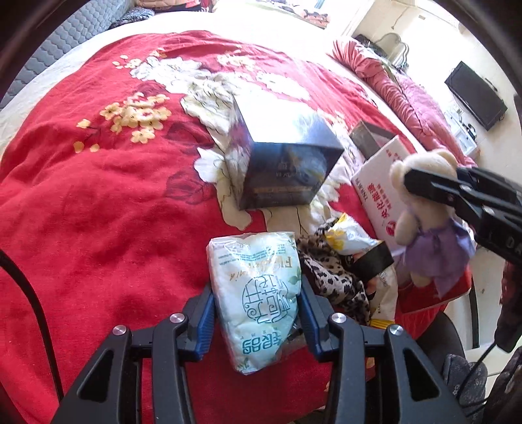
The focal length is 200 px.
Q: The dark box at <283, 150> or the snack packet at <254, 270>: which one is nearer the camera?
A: the snack packet
